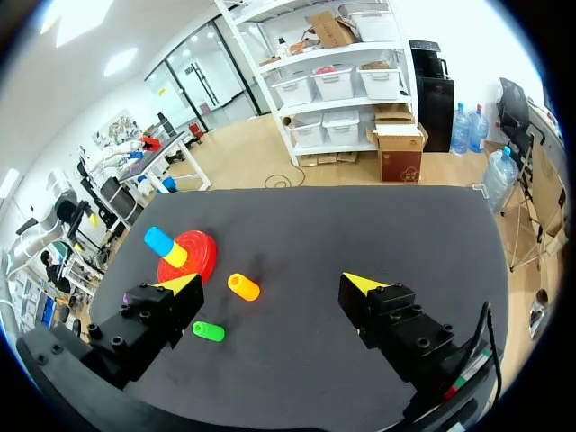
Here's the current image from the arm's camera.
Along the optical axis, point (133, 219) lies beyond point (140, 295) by 113.1 cm.
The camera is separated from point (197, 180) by 216.9 cm.
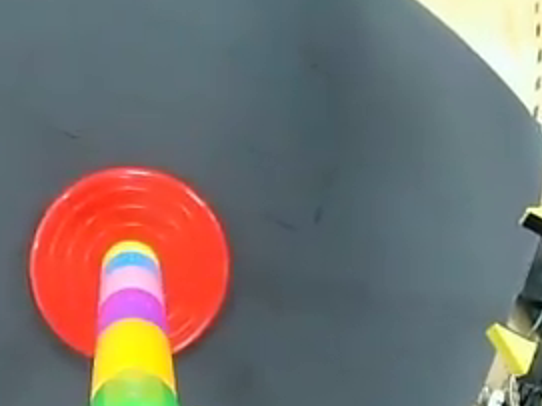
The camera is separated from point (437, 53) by 47.7 cm.
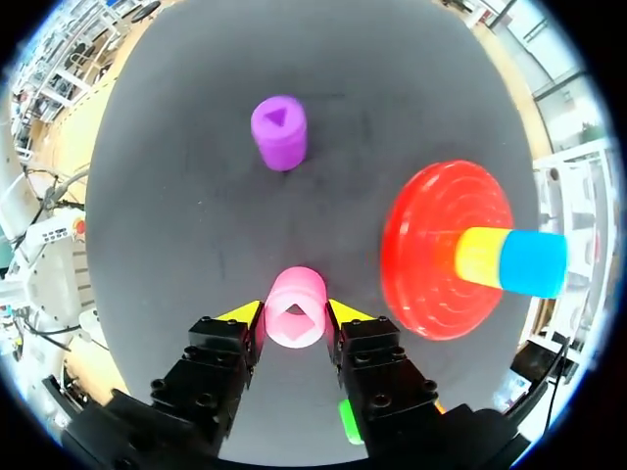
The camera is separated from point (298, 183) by 16.1 cm.
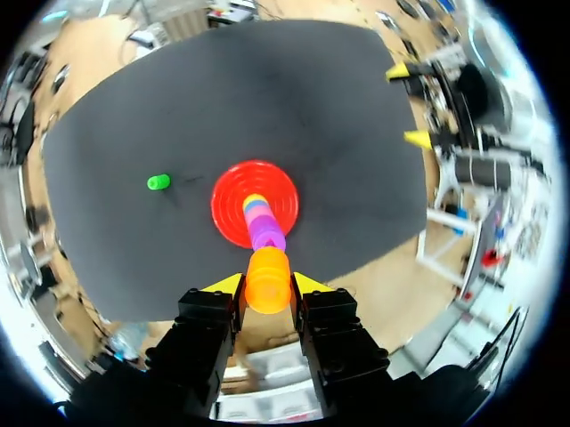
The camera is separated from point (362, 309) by 132.5 cm.
